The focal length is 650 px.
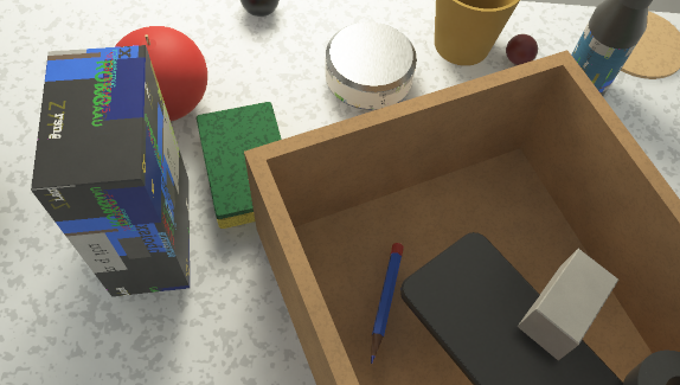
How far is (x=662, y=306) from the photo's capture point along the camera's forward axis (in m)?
0.468

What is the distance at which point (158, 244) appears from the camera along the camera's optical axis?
17.27 inches

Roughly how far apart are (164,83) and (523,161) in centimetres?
31.9

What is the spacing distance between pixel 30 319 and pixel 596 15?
52.1cm

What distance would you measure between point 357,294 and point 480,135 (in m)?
0.165

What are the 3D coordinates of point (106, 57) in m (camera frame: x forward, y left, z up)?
(0.406, 0.146, 0.084)

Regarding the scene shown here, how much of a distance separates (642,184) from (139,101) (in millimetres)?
339

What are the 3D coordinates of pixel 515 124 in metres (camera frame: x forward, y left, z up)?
(0.542, -0.149, 0.057)

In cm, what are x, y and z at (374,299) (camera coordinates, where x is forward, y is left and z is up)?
(51.3, -2.8, -8.4)

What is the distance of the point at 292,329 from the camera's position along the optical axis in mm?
501

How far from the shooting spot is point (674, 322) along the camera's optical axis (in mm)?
462

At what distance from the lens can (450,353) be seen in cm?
41.1

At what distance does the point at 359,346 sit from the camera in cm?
49.4

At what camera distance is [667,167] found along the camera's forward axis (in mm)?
587

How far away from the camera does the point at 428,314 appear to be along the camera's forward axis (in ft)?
1.385

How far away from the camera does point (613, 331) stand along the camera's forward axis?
0.507 m
